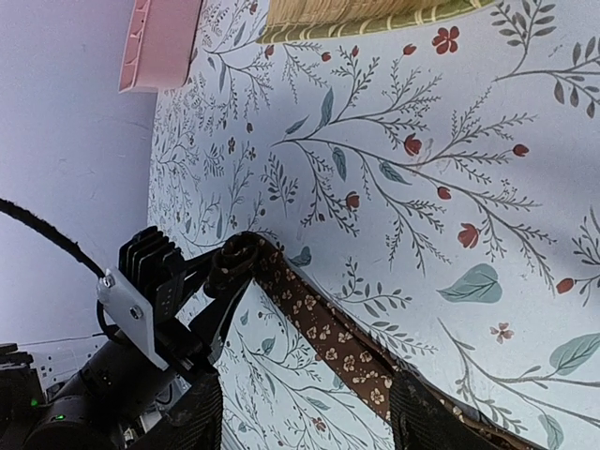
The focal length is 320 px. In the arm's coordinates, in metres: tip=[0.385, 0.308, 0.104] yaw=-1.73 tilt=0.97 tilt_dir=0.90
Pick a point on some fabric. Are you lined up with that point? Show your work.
Fabric: pixel (459, 262)
Where the gripper would land if it went straight down: (443, 317)
Gap right in the picture ≈ 0.008 m
Gap up in the picture ≈ 0.031 m
Picture right, in the arm's axes = (cos(yaw), sin(yaw)) = (cos(-1.73), sin(-1.73)) = (-0.159, -0.987)
Picture up, in the arm's axes = (-sin(yaw), cos(yaw)) = (0.987, -0.159)
Move = gap right * picture right + gap up * picture up = 0.008 * (-0.159, -0.987) + 0.031 * (0.987, -0.159) = (0.029, -0.013) m
Target = tip + move = (0.385, 0.308) + (0.029, -0.013) = (0.414, 0.295) m
Length of the move = sqrt(0.029^2 + (-0.013)^2) = 0.032 m
Lined up (within 0.02 m)? 0.032 >= 0.02, so no
